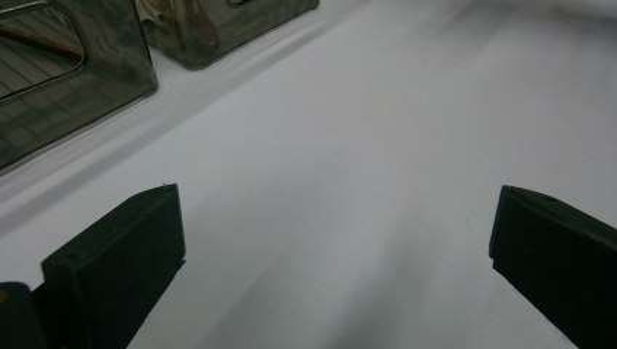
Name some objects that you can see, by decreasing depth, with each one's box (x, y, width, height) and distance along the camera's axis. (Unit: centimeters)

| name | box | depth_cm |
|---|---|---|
| transparent gray plastic bin | [0, 0, 157, 172] | 19.4 |
| transparent gray plastic bin | [135, 0, 185, 70] | 19.4 |

